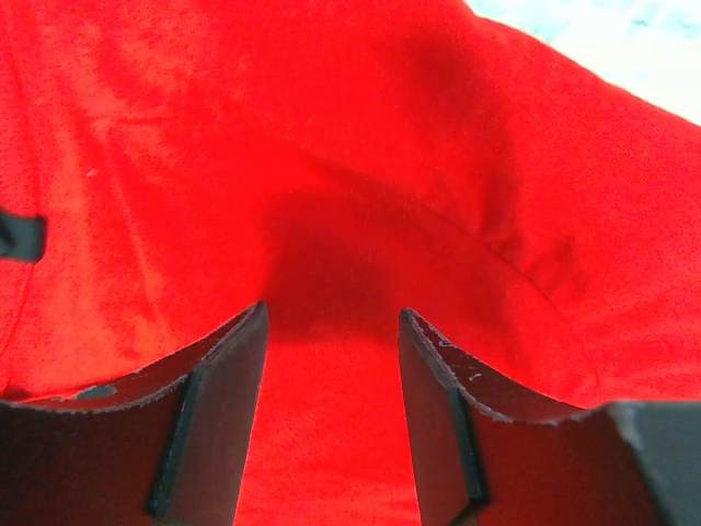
Q1. Is point (466, 357) or is point (228, 323) the farther one from the camera?
A1. point (228, 323)

Q2. At what distance from the camera does point (528, 66) appear?
A2. approx. 12.6 cm

Q3. What's the camera depth reading for point (171, 54)?
A3. approx. 11.8 cm

Q4. Farther one, point (528, 137) or point (492, 265)?
A4. point (492, 265)

Q5. the depth at point (608, 235)?
A5. approx. 14.7 cm

